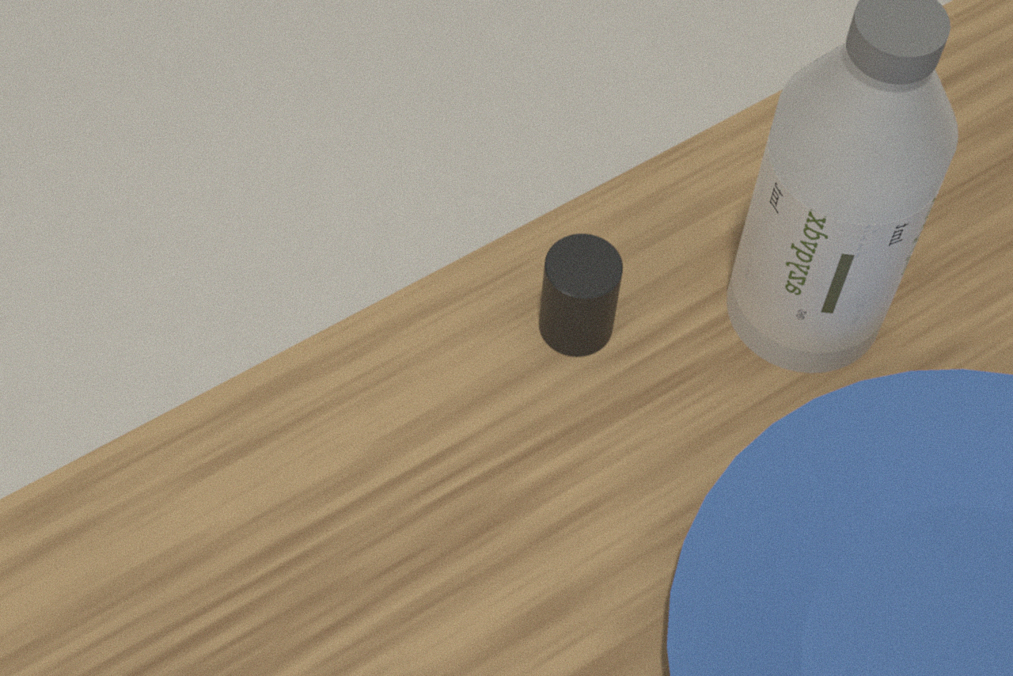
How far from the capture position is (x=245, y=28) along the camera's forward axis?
73.4 centimetres

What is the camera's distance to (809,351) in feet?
2.09

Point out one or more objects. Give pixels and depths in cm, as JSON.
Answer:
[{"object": "cylinder", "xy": [579, 294], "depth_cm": 61.6}]

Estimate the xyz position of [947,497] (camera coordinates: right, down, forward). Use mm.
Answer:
(162, 59, 619)

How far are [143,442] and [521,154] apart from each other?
7.79 inches

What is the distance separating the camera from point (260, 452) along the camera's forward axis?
0.62 m

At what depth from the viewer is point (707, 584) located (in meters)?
0.58

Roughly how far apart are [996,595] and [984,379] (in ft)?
0.27

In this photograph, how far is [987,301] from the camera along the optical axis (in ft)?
2.20

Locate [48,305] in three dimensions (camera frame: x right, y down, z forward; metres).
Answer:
(-0.178, -0.012, 0.656)

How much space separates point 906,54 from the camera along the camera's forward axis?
1.704 feet

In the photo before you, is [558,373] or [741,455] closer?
[741,455]

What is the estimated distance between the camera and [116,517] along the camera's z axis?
60.9 centimetres

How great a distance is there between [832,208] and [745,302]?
8.5cm

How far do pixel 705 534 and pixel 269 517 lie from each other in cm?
15.7

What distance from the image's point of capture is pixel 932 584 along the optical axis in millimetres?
602

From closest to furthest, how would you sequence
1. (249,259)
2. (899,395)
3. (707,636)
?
(707,636) → (899,395) → (249,259)

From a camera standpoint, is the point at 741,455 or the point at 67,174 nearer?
the point at 741,455
